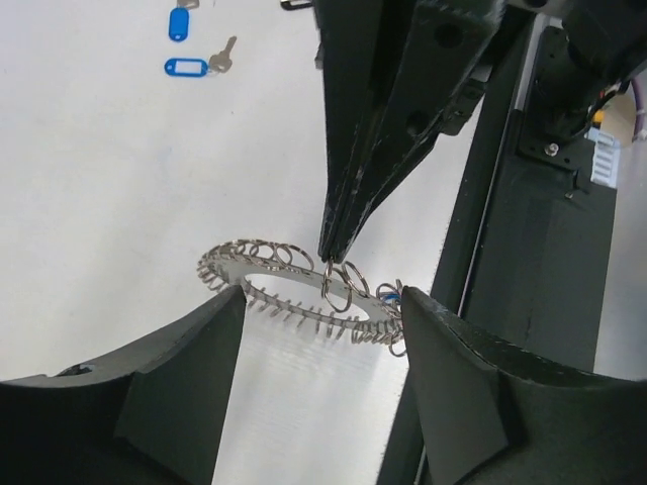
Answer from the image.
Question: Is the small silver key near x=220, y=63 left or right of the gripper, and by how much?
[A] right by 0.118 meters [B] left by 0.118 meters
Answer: B

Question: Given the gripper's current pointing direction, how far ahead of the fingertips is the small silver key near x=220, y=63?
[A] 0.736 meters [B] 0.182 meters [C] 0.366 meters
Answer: C

